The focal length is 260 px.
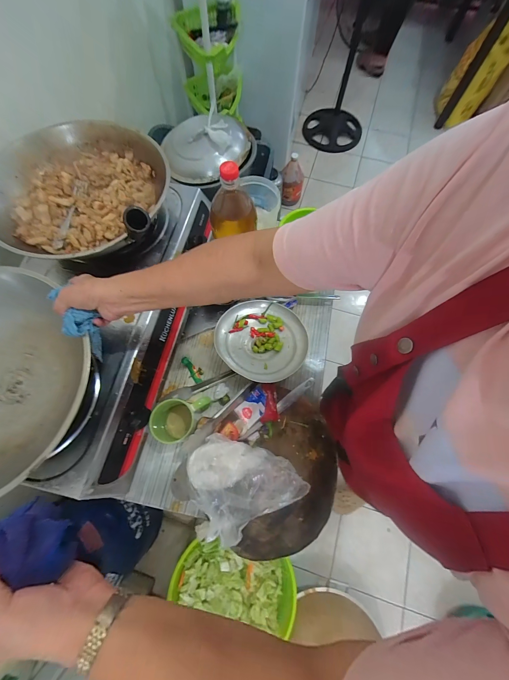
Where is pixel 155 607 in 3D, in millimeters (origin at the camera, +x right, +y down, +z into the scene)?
(-94, 254, 248)

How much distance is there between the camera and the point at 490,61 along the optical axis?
142.0 cm

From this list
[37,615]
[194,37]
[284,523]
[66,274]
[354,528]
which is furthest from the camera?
[354,528]

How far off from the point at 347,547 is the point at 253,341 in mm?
1078

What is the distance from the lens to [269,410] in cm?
52.9

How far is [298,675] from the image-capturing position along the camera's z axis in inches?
8.58

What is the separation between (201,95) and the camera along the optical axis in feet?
3.958

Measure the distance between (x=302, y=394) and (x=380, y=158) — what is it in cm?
193.2

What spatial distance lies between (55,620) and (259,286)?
38.1 centimetres

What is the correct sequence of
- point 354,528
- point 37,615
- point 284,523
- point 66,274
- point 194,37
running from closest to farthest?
point 37,615
point 284,523
point 66,274
point 194,37
point 354,528

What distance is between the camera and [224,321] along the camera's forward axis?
61.8 cm

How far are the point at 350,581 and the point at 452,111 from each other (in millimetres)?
2619

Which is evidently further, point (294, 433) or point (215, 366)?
point (215, 366)

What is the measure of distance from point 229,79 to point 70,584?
5.125 feet

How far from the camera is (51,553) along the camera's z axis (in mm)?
264

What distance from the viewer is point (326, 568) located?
1042mm

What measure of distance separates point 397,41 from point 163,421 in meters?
2.638

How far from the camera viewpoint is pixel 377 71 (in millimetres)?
1800

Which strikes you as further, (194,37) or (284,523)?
(194,37)

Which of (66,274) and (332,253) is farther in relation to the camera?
(66,274)

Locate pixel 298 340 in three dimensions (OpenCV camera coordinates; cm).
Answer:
(10.2, 0.2, 59.9)

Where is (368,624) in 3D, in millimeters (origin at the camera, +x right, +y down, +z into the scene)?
(430, 1069, 983)

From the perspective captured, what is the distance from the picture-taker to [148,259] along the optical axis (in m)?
0.597
